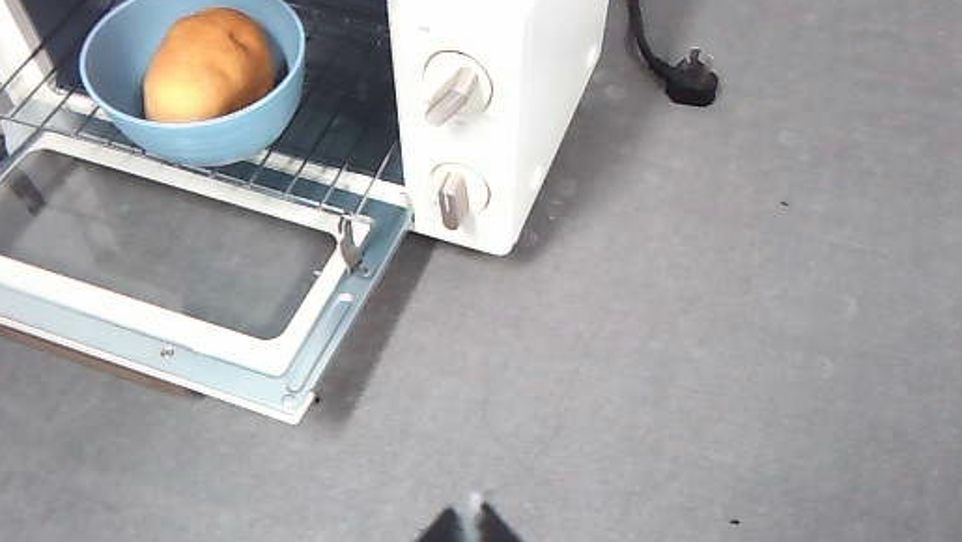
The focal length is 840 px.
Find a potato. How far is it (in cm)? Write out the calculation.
Location: (208, 66)
Edge pixels: (146, 71), (274, 55)
Size in the image = sqrt((274 - 146)^2 + (71 - 55)^2) = 129 px
Physical size: about 6.8 cm
Distance = focal length * physical size / size in the image = 840 * 6.8 / 129 = 44.3 cm
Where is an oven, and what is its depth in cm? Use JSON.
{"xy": [497, 30], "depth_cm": 39.2}
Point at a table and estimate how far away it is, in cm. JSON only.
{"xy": [796, 387], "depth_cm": 50.8}
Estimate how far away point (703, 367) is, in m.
0.52
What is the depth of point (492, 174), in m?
0.47
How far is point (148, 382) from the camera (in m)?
0.51
